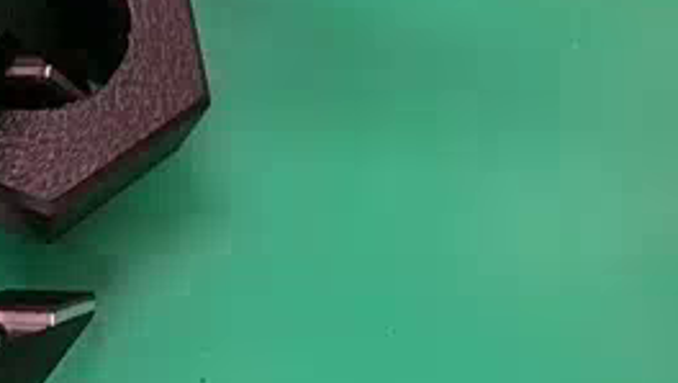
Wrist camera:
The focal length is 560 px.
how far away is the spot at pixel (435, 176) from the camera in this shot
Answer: 24.2 cm
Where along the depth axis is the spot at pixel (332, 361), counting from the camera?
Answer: 19.9 cm
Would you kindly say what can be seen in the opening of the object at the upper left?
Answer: The tip of what looks like a gripper finger is in the opening.
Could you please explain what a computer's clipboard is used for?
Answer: It temporarily holds copied or cut data so that it can be pasted elsewhere.
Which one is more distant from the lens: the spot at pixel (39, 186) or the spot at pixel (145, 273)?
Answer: the spot at pixel (145, 273)
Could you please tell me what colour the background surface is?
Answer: Green
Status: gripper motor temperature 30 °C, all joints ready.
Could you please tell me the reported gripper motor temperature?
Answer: The gripper motor temperature is reported as 30 °C.
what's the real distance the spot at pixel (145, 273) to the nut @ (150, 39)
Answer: 7.5 cm
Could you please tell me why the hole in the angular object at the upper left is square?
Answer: It isn't square; it's rounded.
